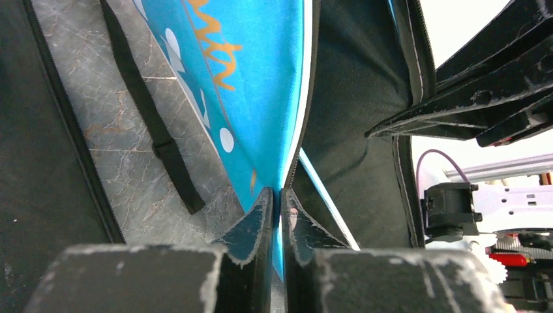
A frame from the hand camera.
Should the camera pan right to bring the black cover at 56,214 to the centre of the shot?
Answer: no
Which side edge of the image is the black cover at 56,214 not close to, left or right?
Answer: right
